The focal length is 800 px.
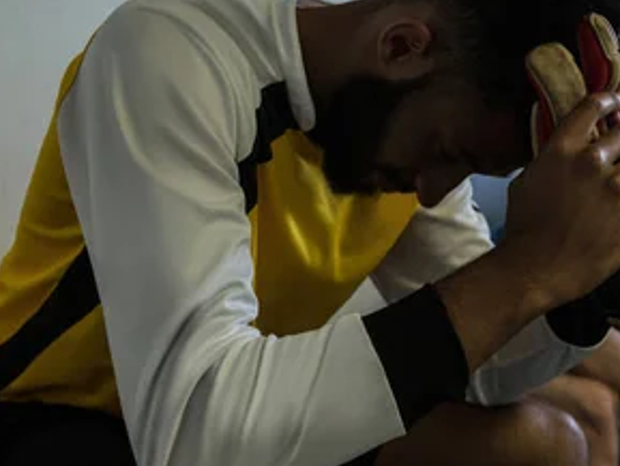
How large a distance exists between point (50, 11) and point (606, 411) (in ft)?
3.06

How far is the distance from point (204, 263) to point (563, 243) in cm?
25

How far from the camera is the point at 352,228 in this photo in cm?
85

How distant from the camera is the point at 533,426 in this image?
791 millimetres

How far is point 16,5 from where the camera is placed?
1.04 m

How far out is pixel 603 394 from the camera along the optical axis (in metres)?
1.15

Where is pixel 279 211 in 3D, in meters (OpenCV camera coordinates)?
(-0.03, -0.02, 0.79)

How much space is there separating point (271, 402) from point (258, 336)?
5 cm

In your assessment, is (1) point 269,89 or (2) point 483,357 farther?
(1) point 269,89

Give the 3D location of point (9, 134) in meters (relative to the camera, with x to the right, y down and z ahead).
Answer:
(-0.38, -0.13, 1.05)

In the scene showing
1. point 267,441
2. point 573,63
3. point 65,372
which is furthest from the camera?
point 65,372

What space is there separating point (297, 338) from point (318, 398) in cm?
5

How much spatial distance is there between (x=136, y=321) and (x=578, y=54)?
39 centimetres

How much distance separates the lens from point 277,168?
772 mm

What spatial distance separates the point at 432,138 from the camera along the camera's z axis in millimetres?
699

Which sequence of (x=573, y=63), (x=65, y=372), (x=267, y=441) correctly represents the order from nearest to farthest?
(x=267, y=441), (x=573, y=63), (x=65, y=372)

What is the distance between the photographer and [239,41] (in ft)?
2.25

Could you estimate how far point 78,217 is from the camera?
0.69m

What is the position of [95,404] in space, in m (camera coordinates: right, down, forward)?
(-0.19, 0.16, 0.76)

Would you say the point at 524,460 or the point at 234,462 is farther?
the point at 524,460

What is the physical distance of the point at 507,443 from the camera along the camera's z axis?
77 centimetres

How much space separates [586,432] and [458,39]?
657 mm

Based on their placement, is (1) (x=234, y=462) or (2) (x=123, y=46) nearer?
(1) (x=234, y=462)
